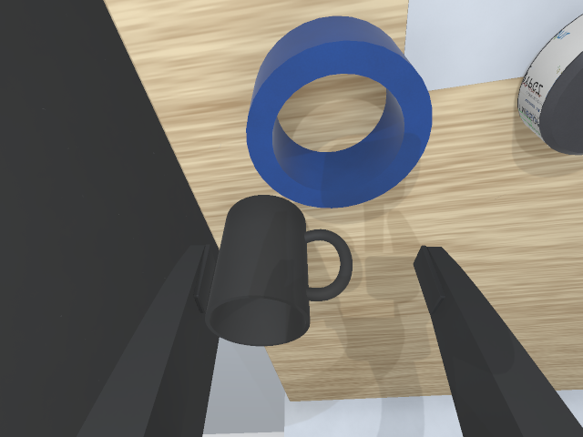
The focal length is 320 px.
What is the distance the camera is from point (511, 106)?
0.220 m

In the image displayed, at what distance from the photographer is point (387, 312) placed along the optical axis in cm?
41.7

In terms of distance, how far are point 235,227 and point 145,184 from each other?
368 millimetres

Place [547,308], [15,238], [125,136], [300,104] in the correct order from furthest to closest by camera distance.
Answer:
[125,136] → [547,308] → [15,238] → [300,104]

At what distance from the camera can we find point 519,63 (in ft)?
0.654

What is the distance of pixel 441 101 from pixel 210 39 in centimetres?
15.6

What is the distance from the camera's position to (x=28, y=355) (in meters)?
0.312

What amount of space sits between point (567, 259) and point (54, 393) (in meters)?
0.564

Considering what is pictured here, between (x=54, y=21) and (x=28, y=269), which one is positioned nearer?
(x=28, y=269)

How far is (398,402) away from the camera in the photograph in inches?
25.67

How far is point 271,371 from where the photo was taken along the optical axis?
8.138 ft

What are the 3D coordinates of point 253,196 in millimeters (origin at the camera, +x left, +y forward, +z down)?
(33, 276, -19)

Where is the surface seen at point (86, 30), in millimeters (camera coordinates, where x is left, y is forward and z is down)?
(286, 441, -262)

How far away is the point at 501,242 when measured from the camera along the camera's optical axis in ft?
1.048

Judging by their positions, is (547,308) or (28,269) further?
(547,308)

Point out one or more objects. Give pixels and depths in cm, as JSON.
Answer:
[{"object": "mug", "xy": [268, 271], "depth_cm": 21.8}]

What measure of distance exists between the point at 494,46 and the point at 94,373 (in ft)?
1.689

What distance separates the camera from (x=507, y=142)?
0.240 meters
